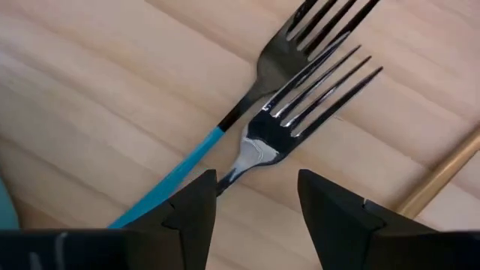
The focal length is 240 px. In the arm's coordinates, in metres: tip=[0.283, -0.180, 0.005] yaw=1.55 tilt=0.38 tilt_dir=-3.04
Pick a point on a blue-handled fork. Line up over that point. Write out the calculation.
Blue-handled fork: pixel (223, 129)
Where the gripper would land: (260, 174)
Error right in the image ≈ -0.018 m
Error up in the image ≈ 0.022 m
Image right, in the arm's axes = (cos(yaw), sin(yaw)) = (cos(1.55), sin(1.55)) = (0.021, 1.000)
Image up, in the arm's axes = (-sin(yaw), cos(yaw)) = (-1.000, 0.021)
Move = error right · image right + error up · image up = -0.018 · (0.021, 1.000) + 0.022 · (-1.000, 0.021) = (-0.022, -0.018) m
Target = tip + move = (0.283, -0.180) + (-0.022, -0.018) = (0.261, -0.198) m
Distance to move = √((-0.022)² + (-0.018)²) = 0.028 m
Lined up already (within 0.02 m)? 0.028 ≥ 0.02, so no
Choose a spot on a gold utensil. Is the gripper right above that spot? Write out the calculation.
Gold utensil: pixel (443, 176)
Where the gripper would land: (260, 174)
Error right in the image ≈ 0.089 m
Error up in the image ≈ 0.000 m
Image right, in the arm's axes = (cos(yaw), sin(yaw)) = (cos(1.55), sin(1.55)) = (0.021, 1.000)
Image up, in the arm's axes = (-sin(yaw), cos(yaw)) = (-1.000, 0.021)
Move = error right · image right + error up · image up = 0.089 · (0.021, 1.000) + 0.000 · (-1.000, 0.021) = (0.002, 0.089) m
Target = tip + move = (0.283, -0.180) + (0.002, 0.089) = (0.285, -0.091) m
Distance to move = √(0.002² + 0.089²) = 0.089 m
Lined up (within 0.02 m)? 0.089 ≥ 0.02, so no
